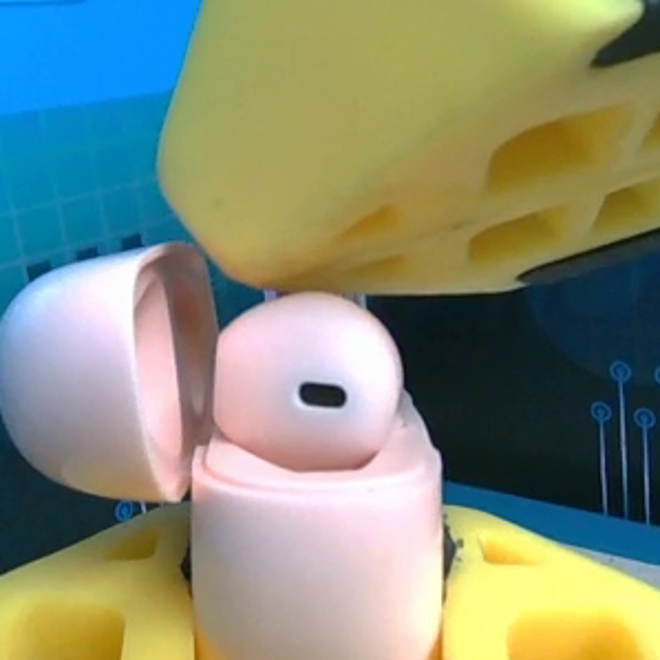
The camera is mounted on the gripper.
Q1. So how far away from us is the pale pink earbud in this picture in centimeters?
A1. 6.9 cm

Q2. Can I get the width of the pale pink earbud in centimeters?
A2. 1.5 cm

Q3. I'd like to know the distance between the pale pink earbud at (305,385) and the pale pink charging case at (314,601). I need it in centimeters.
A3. 1.7 cm

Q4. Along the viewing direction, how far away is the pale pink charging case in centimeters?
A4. 6.7 cm

